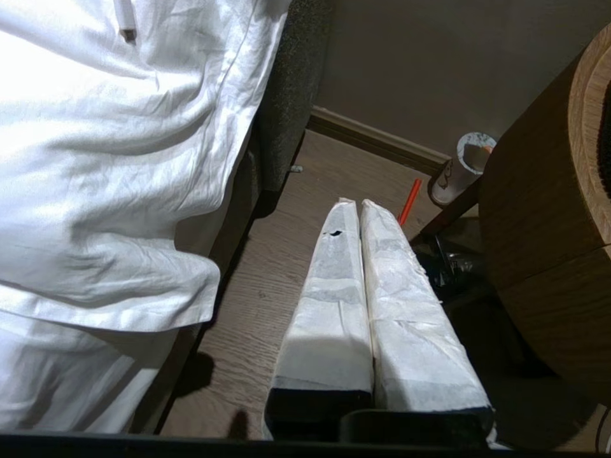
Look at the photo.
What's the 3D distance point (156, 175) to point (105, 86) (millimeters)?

66 mm

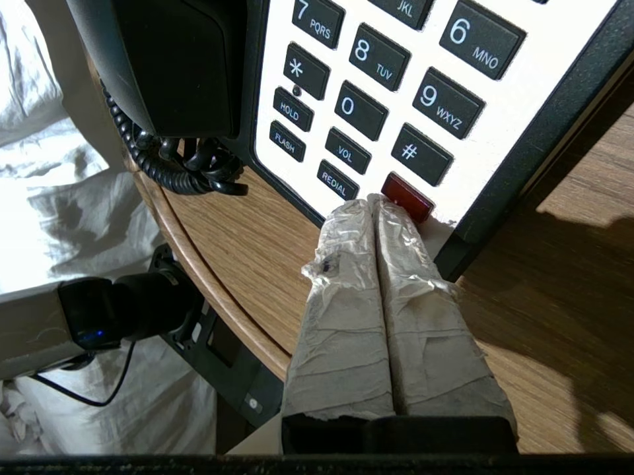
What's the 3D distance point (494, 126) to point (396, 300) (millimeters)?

42 mm

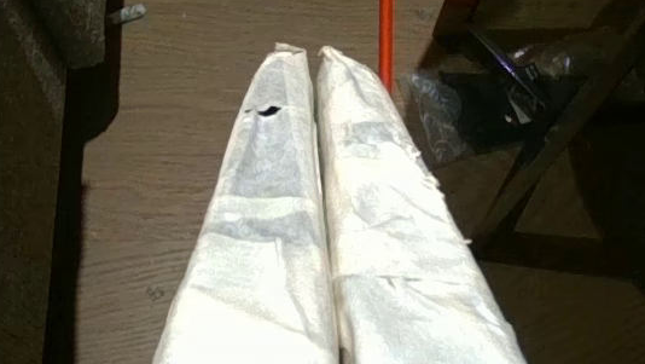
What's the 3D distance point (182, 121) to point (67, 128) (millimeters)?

122 mm

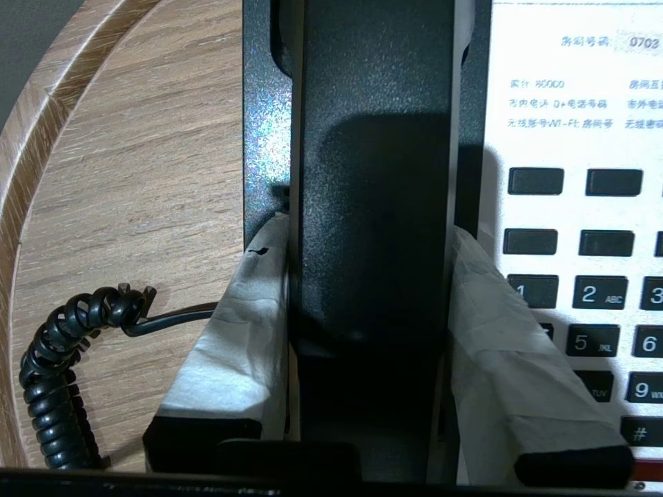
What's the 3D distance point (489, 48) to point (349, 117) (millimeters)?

66 mm

